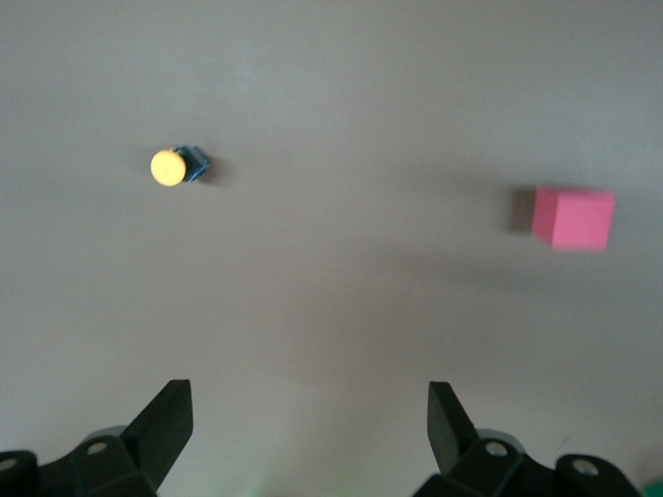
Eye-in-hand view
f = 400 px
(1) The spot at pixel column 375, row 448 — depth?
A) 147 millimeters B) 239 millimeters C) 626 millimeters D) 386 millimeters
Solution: C
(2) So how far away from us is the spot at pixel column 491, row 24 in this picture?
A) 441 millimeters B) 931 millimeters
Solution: A
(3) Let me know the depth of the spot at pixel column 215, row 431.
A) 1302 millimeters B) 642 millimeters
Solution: B
